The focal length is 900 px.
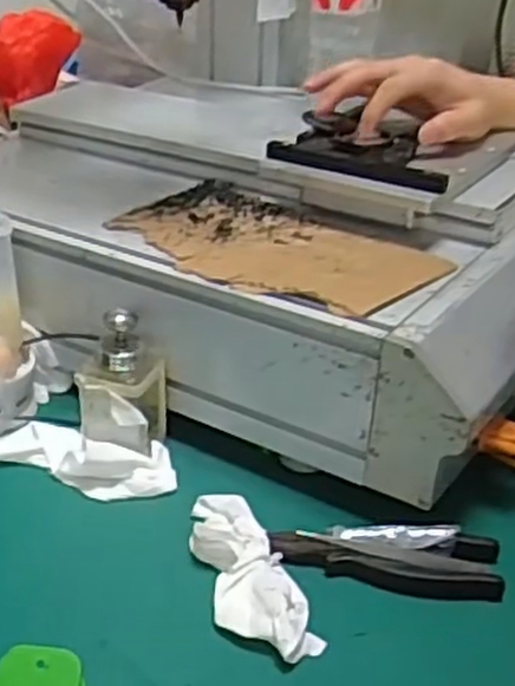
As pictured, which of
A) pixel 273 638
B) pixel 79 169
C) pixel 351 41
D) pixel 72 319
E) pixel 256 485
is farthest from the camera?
pixel 351 41

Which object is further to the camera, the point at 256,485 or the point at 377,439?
the point at 256,485

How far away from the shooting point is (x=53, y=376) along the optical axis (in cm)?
77.2

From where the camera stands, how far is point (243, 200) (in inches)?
30.36

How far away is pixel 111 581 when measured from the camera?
581 millimetres

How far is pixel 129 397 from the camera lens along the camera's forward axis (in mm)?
657

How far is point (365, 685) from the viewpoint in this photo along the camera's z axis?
507 millimetres

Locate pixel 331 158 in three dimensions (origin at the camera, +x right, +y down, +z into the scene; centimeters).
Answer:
(5.5, -13.9, 72.6)

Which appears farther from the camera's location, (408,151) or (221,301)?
(408,151)

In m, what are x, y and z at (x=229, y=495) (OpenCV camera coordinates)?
(-0.020, 0.109, 0.641)

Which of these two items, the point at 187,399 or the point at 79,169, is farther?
the point at 79,169

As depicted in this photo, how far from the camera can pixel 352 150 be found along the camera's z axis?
737 mm

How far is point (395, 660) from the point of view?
20.68 inches

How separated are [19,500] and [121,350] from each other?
13.5 centimetres

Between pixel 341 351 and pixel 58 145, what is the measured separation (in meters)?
0.445

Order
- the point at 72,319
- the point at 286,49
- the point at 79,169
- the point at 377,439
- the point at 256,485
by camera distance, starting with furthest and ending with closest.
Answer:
1. the point at 286,49
2. the point at 79,169
3. the point at 72,319
4. the point at 256,485
5. the point at 377,439

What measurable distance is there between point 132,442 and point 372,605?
22.2cm

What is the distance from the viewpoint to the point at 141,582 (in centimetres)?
57.7

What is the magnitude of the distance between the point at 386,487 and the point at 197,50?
70.0 cm

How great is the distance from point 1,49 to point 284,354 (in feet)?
2.251

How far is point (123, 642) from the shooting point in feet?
1.750

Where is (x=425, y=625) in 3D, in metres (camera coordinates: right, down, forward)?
(0.105, 0.175, 0.553)

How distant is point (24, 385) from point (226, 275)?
0.211m
